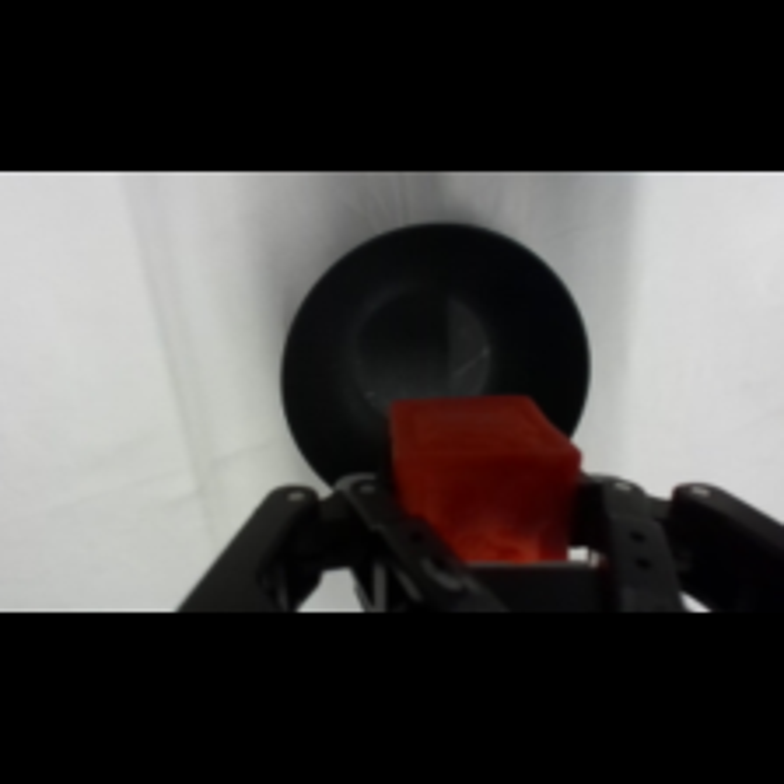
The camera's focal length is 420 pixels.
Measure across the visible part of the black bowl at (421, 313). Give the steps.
True size ≈ 16.5 cm
Edge pixels: (285, 372), (576, 312)
Size in pixels = √((576 - 285)² + (372 - 312)²) = 297 px
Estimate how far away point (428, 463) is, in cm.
11.7
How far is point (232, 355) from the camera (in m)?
0.291
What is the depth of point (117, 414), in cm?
29.9
